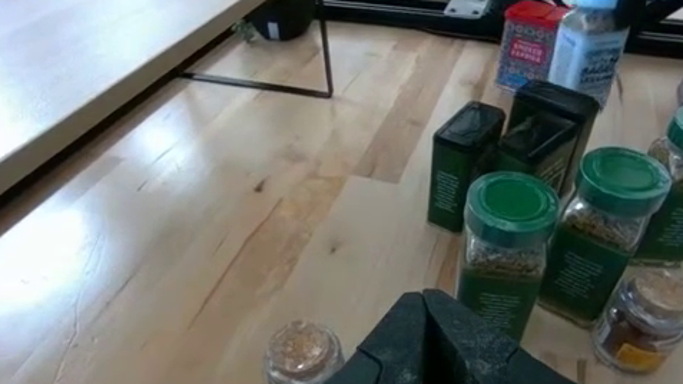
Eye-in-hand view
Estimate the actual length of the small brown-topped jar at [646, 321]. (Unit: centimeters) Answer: 6.5 centimetres
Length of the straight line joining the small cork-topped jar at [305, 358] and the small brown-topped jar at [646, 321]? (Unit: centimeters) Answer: 18.0 centimetres
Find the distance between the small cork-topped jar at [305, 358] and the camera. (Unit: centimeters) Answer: 22.4 centimetres
